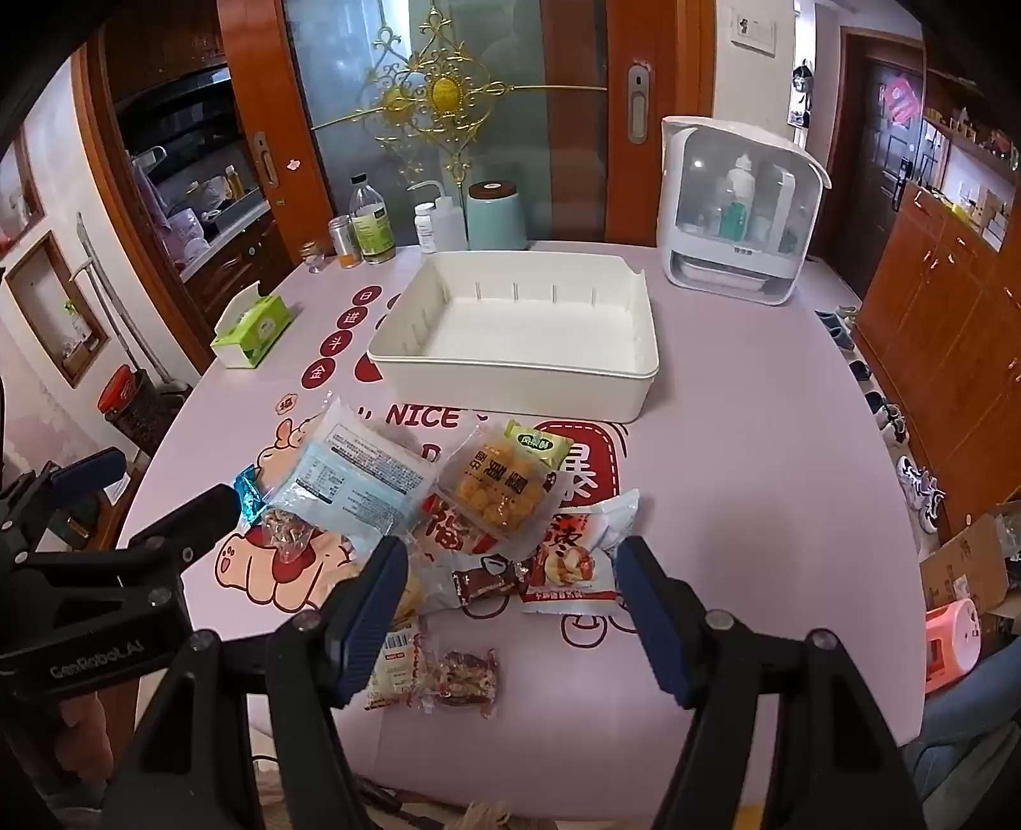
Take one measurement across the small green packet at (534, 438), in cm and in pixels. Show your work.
Actual span ≈ 7.3 cm
Edge pixels: (507, 423), (565, 456)
Span in pixels = √((565 − 507)² + (456 − 423)²) = 67 px
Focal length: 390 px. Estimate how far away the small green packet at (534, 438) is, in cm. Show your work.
Distance from the camera = focal length × actual span / span in pixels = 390 × 7.3 / 67 = 42.5 cm
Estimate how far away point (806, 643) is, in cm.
6.4
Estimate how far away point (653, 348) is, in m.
0.380
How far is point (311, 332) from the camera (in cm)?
59.2
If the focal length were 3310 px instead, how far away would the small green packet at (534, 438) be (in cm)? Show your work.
Distance from the camera = focal length × actual span / span in pixels = 3310 × 7.3 / 67 = 360.6 cm
